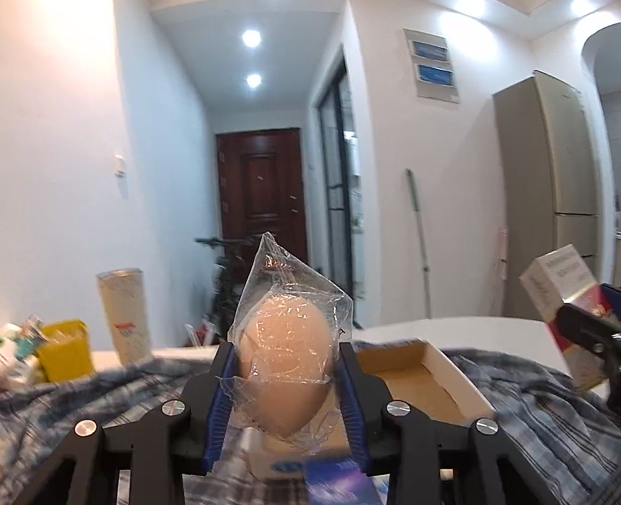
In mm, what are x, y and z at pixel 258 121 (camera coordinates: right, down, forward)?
(-696, -1853, 3970)

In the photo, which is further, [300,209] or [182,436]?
[300,209]

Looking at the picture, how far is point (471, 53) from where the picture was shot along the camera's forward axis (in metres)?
1.55

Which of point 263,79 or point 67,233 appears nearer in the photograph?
point 67,233

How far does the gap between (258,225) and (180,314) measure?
2.35 m

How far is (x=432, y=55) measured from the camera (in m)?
1.51

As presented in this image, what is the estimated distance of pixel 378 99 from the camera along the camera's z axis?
4.967 ft

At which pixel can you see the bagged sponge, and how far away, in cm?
(286,362), 10.1 cm

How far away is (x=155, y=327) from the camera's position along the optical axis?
145.5 centimetres

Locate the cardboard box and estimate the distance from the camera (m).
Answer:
[428, 382], 0.354 m

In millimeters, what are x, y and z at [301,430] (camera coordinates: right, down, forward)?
(-2, 68, 102)

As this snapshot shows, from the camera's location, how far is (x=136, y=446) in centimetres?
5.1

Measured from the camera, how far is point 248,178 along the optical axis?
4.05m

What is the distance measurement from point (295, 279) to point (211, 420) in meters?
0.07

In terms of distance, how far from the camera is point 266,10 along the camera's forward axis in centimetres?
159.0

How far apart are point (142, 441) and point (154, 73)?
2.09m

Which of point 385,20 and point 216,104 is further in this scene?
point 216,104

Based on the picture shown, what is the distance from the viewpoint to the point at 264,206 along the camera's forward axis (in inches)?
162.29
